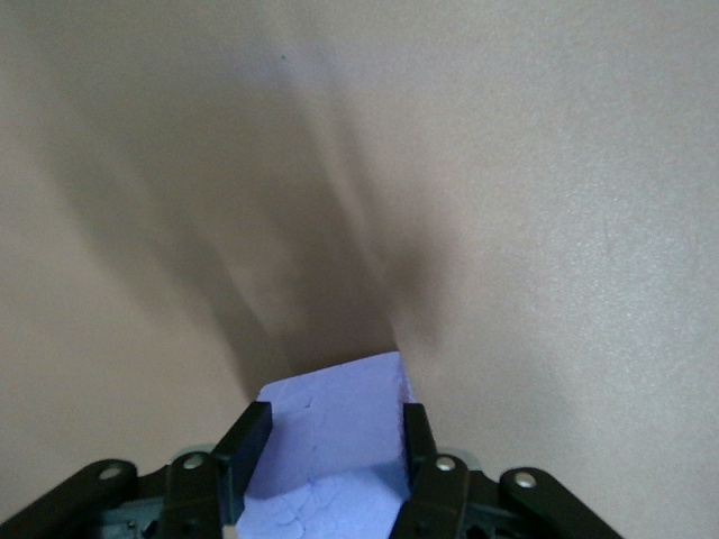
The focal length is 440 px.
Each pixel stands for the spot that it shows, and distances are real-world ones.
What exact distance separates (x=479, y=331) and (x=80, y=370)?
0.186 metres

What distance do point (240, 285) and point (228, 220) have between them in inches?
1.05

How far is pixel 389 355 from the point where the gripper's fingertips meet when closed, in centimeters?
3.7

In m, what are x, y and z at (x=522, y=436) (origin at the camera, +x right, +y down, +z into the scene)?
(0.066, 0.067, 0.178)

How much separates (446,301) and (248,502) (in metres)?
0.093

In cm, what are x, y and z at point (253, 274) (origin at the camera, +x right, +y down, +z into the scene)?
(-4.3, 0.0, 17.1)

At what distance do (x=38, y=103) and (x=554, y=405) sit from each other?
0.227m

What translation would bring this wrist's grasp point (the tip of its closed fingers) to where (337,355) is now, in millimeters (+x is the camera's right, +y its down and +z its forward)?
(0, -29, 15)

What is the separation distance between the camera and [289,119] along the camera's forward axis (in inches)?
5.79

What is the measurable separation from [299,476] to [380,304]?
0.223 feet

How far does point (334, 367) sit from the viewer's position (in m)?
0.172

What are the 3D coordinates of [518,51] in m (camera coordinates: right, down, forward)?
(0.046, -0.066, 0.129)

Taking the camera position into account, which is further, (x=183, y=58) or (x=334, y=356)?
(x=334, y=356)

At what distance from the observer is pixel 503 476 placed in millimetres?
109

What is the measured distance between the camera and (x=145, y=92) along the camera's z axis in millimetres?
152

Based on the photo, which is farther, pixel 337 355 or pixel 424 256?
pixel 337 355

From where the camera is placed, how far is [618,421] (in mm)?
168

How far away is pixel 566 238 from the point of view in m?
0.146

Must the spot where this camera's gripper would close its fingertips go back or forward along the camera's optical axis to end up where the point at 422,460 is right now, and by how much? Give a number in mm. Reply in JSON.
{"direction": "back", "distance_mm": 45}

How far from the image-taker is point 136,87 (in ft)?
0.498

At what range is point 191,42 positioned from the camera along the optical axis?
0.143m

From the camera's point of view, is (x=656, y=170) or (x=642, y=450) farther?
(x=642, y=450)

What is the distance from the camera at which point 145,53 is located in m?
0.147

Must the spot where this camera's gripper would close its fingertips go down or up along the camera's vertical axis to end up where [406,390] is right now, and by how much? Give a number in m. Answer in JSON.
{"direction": "up", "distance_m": 0.020}

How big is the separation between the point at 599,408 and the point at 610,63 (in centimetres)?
12.2
